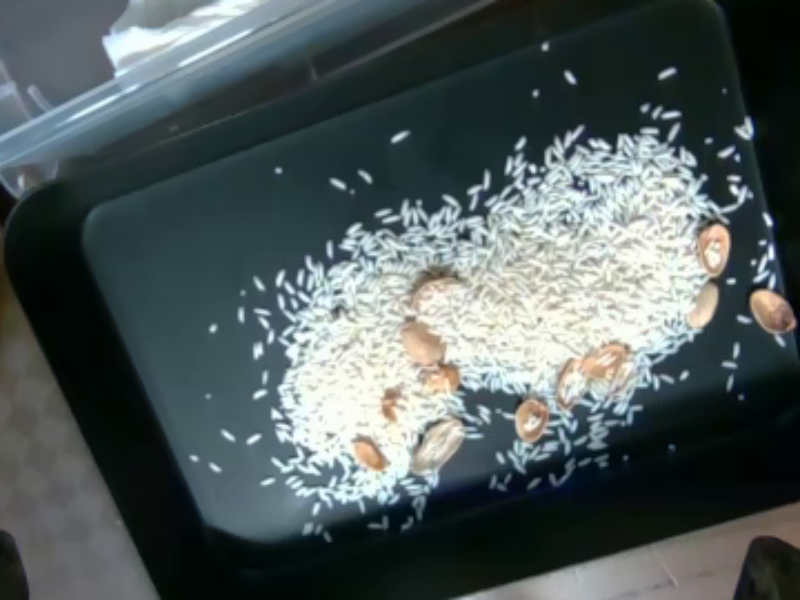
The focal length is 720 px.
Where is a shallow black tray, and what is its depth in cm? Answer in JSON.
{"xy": [143, 238], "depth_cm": 27.6}
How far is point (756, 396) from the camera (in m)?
0.283
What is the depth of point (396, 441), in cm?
29.2
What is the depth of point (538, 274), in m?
0.270
